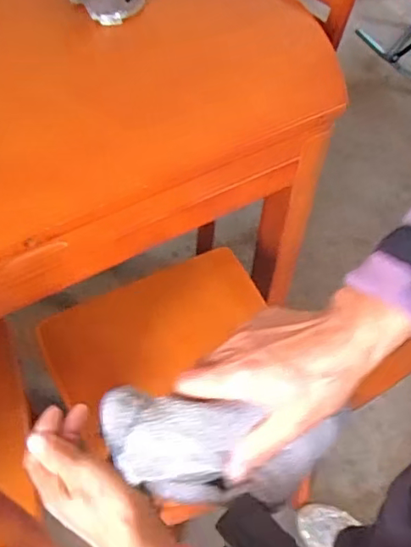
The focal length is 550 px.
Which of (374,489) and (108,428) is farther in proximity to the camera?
(374,489)

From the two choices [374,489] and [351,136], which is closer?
[374,489]

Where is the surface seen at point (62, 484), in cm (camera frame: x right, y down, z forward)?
(-9.7, 14.2, 38.0)

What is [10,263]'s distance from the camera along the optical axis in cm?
74.6

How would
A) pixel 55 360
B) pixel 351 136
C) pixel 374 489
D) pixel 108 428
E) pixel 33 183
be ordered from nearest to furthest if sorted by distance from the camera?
pixel 108 428, pixel 33 183, pixel 55 360, pixel 374 489, pixel 351 136

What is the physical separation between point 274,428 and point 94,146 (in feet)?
2.041

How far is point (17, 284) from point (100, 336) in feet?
0.628

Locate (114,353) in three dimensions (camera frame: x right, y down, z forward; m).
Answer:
(-0.154, 0.135, 0.940)

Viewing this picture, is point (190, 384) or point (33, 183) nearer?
point (190, 384)

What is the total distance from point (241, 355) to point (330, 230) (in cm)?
146.1

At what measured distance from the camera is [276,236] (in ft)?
3.941

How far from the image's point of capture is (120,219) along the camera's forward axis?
2.689 feet

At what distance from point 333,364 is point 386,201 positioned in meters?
1.660

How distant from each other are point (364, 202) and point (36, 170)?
4.392 feet

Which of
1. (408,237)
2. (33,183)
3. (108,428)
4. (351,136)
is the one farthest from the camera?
(351,136)

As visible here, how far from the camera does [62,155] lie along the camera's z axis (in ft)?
2.743

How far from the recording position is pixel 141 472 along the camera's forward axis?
370 millimetres

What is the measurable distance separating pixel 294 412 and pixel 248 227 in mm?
1287

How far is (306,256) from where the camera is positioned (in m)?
1.675

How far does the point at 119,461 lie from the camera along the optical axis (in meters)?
0.377

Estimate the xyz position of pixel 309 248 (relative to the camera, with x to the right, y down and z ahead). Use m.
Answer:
(0.322, -0.079, 1.697)

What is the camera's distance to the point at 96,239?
2.692 feet

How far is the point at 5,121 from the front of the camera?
2.731 ft
